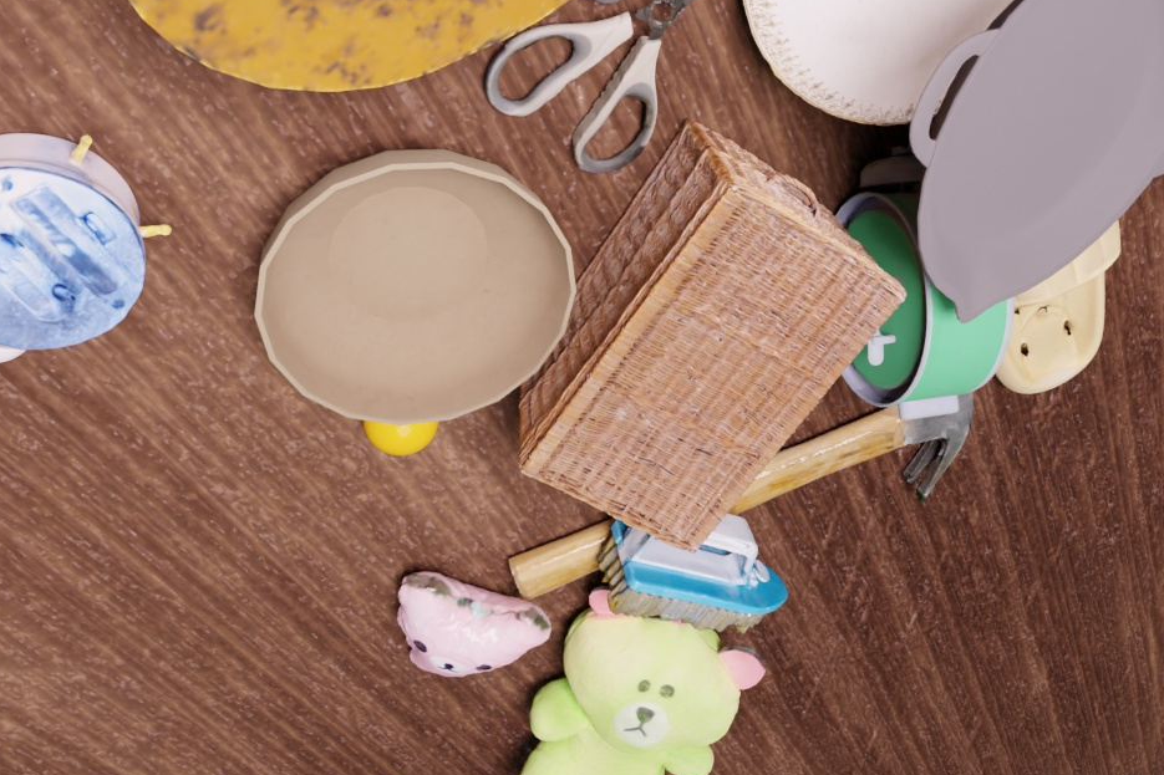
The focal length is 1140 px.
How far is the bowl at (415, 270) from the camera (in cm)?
57.5
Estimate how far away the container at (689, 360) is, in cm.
61.1
